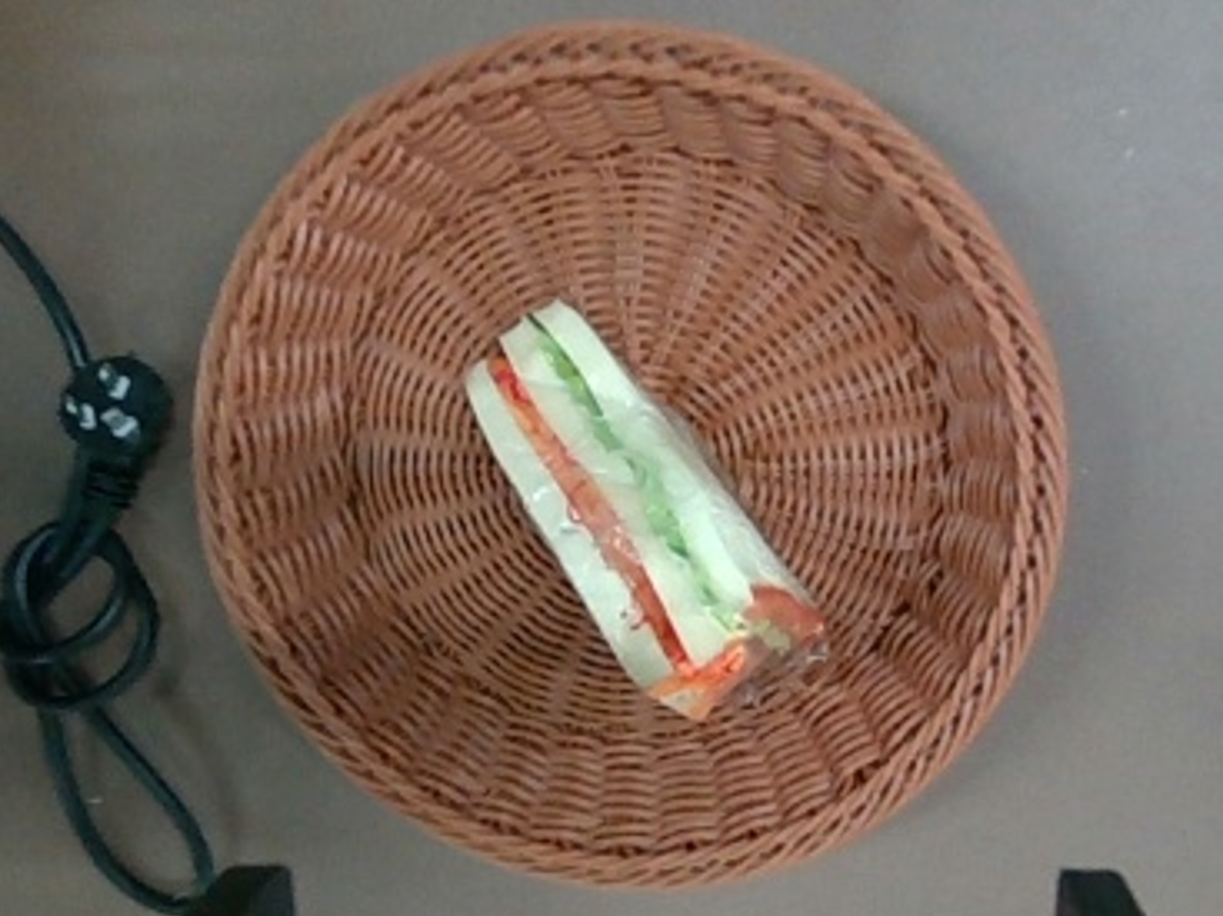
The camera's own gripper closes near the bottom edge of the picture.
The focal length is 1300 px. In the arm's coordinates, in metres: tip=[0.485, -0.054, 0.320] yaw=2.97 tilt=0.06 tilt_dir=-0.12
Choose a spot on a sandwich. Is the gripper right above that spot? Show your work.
Sandwich: pixel (641, 507)
Going straight down, the gripper lands at: (797, 475)
Gap right in the image ~ -0.043 m
Gap up in the image ~ 0.004 m
Image right, in the arm's axes = (cos(yaw), sin(yaw)) = (cos(2.97), sin(2.97)) = (-0.985, 0.171)
Image up, in the arm's axes = (-sin(yaw), cos(yaw)) = (-0.171, -0.985)
Move = gap right * image right + gap up * image up = -0.043 * (-0.985, 0.171) + 0.004 * (-0.171, -0.985) = (0.042, -0.011) m
Goal = tip + move = (0.485, -0.054) + (0.042, -0.011) = (0.527, -0.065) m
Length of the move = sqrt(0.042**2 + (-0.011)**2) = 0.043 m
Lined up (within 0.02 m)? 0.043 >= 0.02, so no
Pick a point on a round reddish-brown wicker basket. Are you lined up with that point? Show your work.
Round reddish-brown wicker basket: pixel (371, 261)
Going straight down, the gripper lands at: (797, 475)
Gap right in the image ~ -0.147 m
Gap up in the image ~ 0.078 m
Image right, in the arm's axes = (cos(yaw), sin(yaw)) = (cos(2.97), sin(2.97)) = (-0.985, 0.171)
Image up, in the arm's axes = (-sin(yaw), cos(yaw)) = (-0.171, -0.985)
Move = gap right * image right + gap up * image up = -0.147 * (-0.985, 0.171) + 0.078 * (-0.171, -0.985) = (0.131, -0.102) m
Goal = tip + move = (0.485, -0.054) + (0.131, -0.102) = (0.616, -0.156) m
Length of the move = sqrt(0.131**2 + (-0.102)**2) = 0.166 m
Lined up (within 0.02 m)? 0.166 >= 0.02, so no
